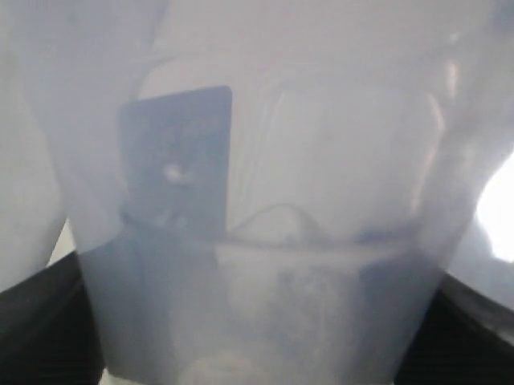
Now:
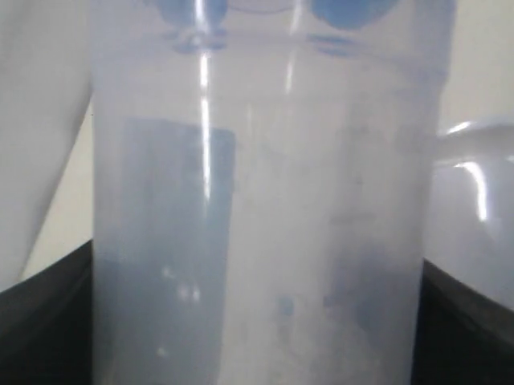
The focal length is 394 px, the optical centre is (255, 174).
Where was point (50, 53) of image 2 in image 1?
out of view
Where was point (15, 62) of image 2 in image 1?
out of view
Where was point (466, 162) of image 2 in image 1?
out of view
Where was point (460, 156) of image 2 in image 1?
out of view
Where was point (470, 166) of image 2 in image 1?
out of view
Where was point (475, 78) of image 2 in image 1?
out of view
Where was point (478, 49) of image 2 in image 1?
out of view
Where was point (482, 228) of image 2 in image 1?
out of view
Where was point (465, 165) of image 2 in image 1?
out of view
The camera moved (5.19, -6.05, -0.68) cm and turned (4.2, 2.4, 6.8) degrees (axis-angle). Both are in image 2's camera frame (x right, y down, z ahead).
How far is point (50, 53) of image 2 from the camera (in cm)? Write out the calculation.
Match in image 1: out of view, so can't triangulate
Depth ≈ 48.1 cm
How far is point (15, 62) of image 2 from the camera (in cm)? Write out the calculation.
Match in image 1: out of view, so can't triangulate
Depth ≈ 44.6 cm
